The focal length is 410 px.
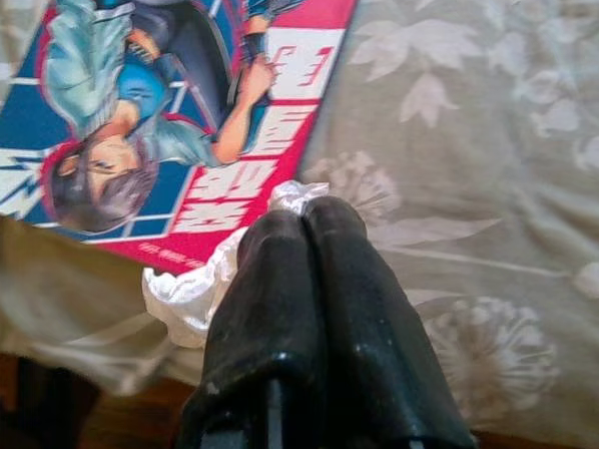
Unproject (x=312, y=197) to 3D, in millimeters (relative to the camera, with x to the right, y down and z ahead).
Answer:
(4, -9, 129)

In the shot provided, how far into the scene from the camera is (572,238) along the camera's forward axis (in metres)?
0.22

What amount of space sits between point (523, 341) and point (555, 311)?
0.96 inches

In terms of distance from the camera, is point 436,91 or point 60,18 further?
point 436,91

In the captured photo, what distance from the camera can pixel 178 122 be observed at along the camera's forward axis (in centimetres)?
20.0

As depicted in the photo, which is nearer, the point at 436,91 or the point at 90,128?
the point at 90,128

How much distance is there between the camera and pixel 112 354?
221mm

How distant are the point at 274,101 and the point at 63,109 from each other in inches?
4.07

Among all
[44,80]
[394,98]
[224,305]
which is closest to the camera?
[224,305]

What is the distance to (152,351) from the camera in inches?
8.75

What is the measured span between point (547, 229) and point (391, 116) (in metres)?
0.11

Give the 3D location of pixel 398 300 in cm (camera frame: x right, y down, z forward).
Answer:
(1.6, 1.2, 6.5)

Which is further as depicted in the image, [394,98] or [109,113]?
[394,98]

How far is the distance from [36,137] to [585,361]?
12.21 inches

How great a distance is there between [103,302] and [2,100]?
0.376 ft

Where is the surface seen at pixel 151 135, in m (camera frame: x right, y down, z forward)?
(-0.074, -0.044, 0.198)

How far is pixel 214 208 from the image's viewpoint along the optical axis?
19.9 centimetres

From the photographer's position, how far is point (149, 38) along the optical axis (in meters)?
0.20

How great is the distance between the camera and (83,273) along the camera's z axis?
20.4cm

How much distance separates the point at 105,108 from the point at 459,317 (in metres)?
0.21

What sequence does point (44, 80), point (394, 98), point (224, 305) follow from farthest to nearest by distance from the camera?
point (394, 98) > point (44, 80) > point (224, 305)

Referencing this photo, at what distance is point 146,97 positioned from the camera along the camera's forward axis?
0.20 m

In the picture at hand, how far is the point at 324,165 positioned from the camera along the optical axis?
21.5cm
